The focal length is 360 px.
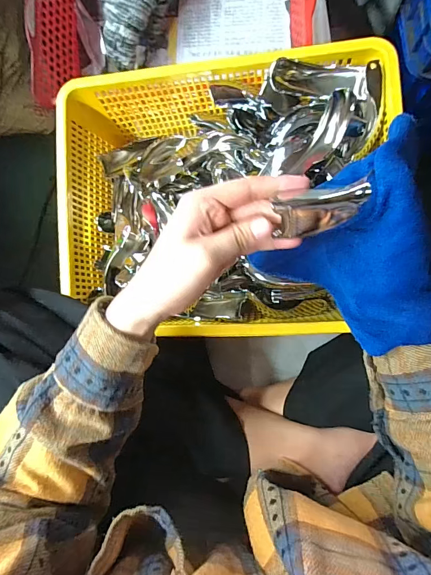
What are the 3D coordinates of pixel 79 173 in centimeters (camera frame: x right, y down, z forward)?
(-17.1, -14.4, 45.5)

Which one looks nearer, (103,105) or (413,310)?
(413,310)

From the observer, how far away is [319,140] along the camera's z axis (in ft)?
1.309

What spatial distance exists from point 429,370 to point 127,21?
54.4 centimetres

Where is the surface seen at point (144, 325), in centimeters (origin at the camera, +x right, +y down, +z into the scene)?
(-5.7, 3.0, 28.8)

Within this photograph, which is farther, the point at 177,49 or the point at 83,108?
the point at 177,49

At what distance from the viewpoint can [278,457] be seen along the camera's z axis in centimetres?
40.7

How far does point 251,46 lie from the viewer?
522 mm

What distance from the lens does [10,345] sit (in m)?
0.359

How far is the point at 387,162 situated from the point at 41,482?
1.223 feet

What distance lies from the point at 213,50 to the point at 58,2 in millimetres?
235

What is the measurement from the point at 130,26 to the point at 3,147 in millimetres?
915

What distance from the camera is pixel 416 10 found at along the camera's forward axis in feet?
1.916

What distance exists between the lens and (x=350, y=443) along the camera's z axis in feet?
1.371

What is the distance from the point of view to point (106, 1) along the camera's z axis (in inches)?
19.01

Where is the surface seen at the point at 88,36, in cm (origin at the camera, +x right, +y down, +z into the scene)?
(-19.6, -38.7, 56.0)

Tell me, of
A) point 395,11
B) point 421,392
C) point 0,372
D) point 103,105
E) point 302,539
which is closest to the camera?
point 302,539

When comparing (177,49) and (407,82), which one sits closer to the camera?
(177,49)

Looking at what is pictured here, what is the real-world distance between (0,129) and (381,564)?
1.268 m

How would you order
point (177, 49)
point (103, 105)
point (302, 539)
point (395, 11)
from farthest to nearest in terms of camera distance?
point (395, 11), point (177, 49), point (103, 105), point (302, 539)

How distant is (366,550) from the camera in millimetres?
252

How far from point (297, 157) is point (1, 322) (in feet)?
1.188

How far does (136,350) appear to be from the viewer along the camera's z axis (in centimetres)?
29.6
